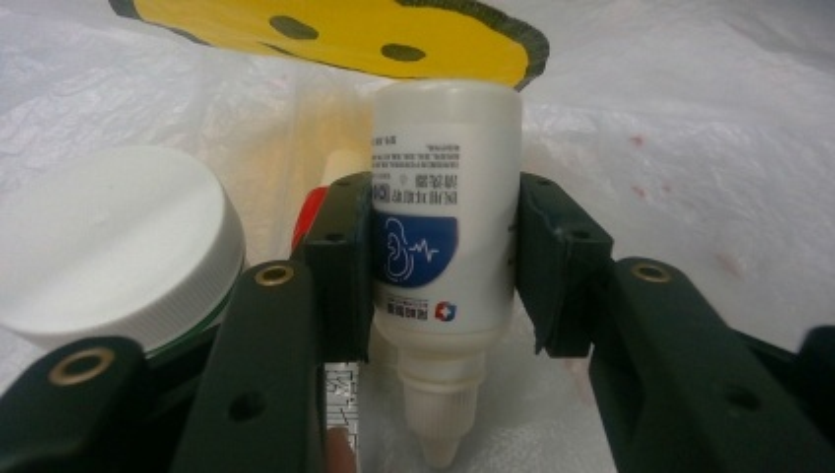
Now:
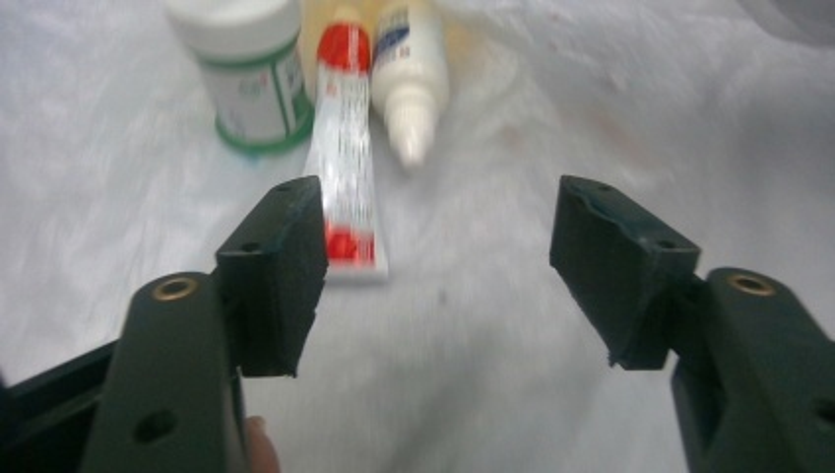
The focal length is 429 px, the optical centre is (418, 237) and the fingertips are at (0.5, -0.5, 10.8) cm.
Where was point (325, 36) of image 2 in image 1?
[310, 206]
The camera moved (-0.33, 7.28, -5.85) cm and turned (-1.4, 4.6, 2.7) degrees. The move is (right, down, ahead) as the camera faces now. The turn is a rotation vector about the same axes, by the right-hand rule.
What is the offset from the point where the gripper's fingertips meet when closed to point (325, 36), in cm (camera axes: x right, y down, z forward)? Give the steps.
In image 1: (310, 206)
Lens distortion: small
Corrected for the turn = (310, 206) rotated by (1.4, -4.6, -2.7) degrees = (271, 201)
Disparity in y = 201 - 36 = 165 px
Pixels from centre = 201 - 237 = -36 px
Depth = (focal length * move down - pixels from centre * move ahead) / disparity = (429 * 7.28 - (-36) * (-5.85)) / 165 = (3123.12 - 210.6) / 165 = 2912.52 / 165 = 17.7 cm
Right of the camera = (x - centre x) * depth / focal length = (325 - 418) * 17.7 / 429 = -3.8 cm
Down from the camera = (y - centre y) * depth / focal length = (36 - 237) * 17.7 / 429 = -8.3 cm
Offset = (right, down, depth) - fingertips = (-3.8, -8.3, 17.7) - (0.5, -0.5, 10.8) = (-4.3, -7.8, 6.9) cm
Would closing now pinch that exact spot? no
